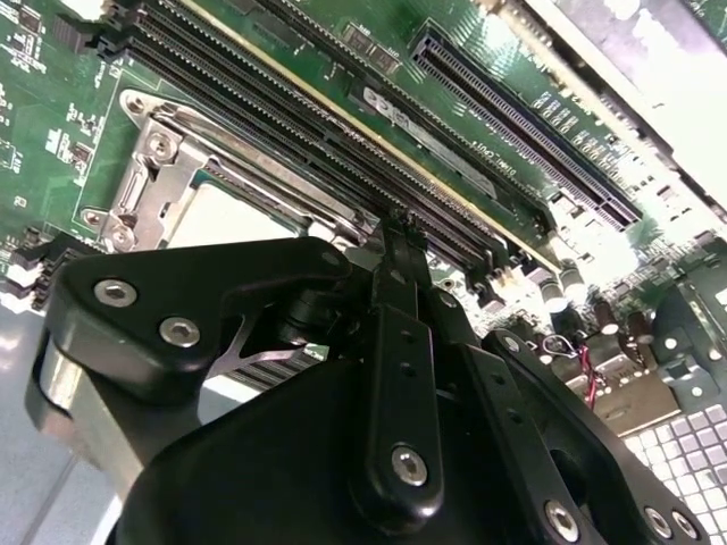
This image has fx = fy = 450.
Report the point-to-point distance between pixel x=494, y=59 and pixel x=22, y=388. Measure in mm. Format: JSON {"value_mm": 213}
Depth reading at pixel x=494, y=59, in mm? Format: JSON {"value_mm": 123}
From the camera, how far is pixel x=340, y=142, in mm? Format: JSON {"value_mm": 140}
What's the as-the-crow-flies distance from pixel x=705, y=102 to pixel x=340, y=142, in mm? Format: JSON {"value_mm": 98}
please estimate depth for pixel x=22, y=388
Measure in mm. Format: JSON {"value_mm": 181}
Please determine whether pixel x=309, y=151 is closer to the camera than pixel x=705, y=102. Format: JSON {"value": false}
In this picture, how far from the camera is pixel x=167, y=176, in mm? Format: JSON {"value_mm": 149}
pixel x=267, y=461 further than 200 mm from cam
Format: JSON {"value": false}
